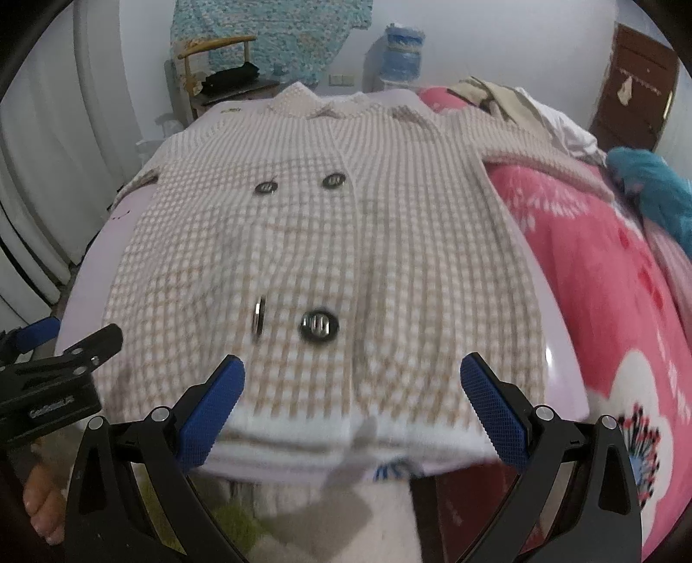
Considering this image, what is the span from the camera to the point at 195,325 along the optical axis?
6.69 inches

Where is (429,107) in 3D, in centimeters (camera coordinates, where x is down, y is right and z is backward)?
(-41.7, 17.8, -50.9)

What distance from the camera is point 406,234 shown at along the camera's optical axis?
0.721 feet

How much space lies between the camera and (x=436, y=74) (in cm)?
127.3

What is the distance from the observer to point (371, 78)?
1.41 metres

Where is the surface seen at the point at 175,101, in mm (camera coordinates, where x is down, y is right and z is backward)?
(-1202, -1190, -1128)

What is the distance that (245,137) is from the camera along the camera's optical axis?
344mm

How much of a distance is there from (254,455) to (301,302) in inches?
4.22

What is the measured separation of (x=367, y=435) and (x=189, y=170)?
38.0 centimetres

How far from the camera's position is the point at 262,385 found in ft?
0.45

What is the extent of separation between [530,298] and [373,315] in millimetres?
120

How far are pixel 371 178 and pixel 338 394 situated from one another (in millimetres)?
228

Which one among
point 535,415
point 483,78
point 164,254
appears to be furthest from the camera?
point 483,78

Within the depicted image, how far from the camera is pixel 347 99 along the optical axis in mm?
456

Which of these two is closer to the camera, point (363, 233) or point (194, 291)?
point (194, 291)

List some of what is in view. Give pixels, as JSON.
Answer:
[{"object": "pink blanket", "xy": [605, 277]}]

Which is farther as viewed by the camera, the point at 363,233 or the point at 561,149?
the point at 561,149

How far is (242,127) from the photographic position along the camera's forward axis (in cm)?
37.2
